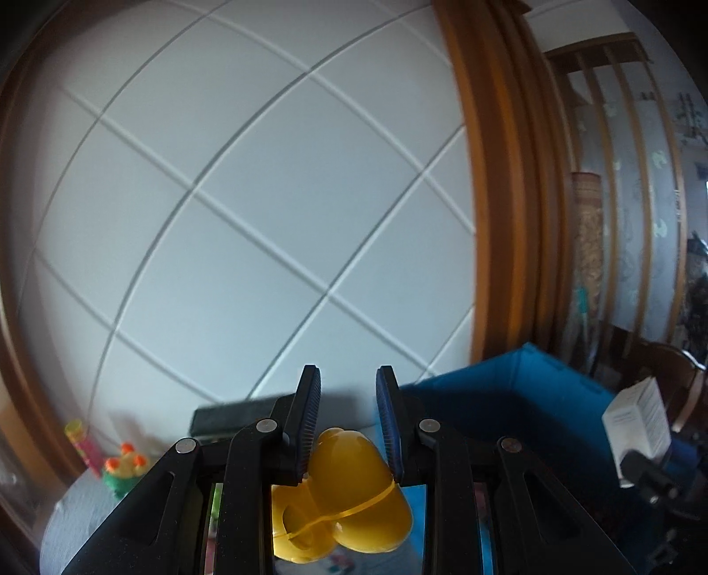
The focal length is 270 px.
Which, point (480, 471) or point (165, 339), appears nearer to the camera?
point (480, 471)

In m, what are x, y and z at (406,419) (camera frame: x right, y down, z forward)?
(0.019, 0.040, 0.085)

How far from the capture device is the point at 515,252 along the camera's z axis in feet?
2.270

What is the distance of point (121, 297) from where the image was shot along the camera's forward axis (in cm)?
51.1

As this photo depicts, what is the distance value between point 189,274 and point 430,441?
0.643 metres

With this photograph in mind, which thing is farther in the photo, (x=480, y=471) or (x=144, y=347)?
(x=144, y=347)

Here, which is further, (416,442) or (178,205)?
(178,205)

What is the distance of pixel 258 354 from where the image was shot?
660 mm

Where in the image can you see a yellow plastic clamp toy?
(343,491)

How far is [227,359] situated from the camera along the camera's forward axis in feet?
2.091

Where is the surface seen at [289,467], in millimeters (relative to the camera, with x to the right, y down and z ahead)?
(-17, 48, 68)

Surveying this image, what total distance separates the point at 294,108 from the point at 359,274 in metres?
0.460

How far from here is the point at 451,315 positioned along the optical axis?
0.813 meters

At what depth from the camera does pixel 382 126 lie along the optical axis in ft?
2.005

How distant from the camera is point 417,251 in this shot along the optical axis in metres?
0.724

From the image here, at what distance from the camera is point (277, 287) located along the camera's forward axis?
63.7 centimetres

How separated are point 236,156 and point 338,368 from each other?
0.607 m

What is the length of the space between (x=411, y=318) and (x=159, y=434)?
0.858 metres
